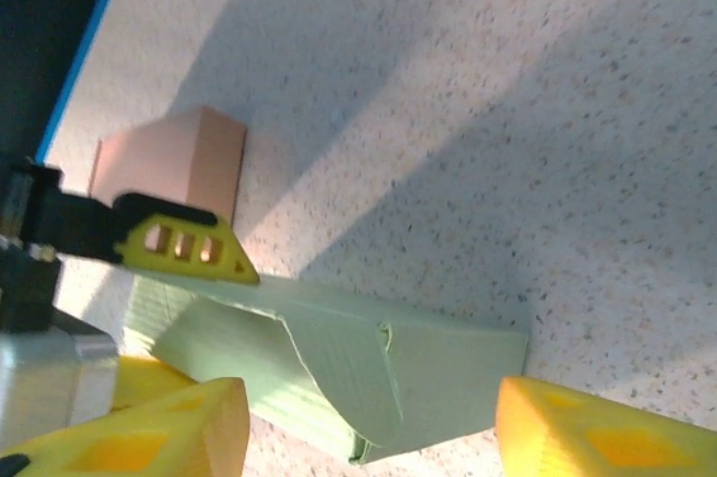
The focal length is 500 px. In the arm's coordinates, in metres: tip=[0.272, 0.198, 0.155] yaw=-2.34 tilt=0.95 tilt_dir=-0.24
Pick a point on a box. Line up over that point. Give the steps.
Box: pixel (371, 378)
Spot straight below the gripper: (573, 391)
Error right in the picture ≈ -0.024 m
Error up in the picture ≈ 0.005 m
Picture right, in the arm's axes = (cos(yaw), sin(yaw)) = (cos(-2.34), sin(-2.34)) = (-0.696, -0.718)
Picture up, in the arm's axes = (-sin(yaw), cos(yaw)) = (0.718, -0.696)
Move = error right × picture right + error up × picture up = -0.024 × (-0.696, -0.718) + 0.005 × (0.718, -0.696) = (0.020, 0.014) m
Target = tip + move = (0.272, 0.198) + (0.020, 0.014) = (0.292, 0.212) m
Distance to move = √(0.020² + 0.014²) = 0.024 m
Lined up to begin with (within 0.02 m)? 0.024 ≥ 0.02, so no
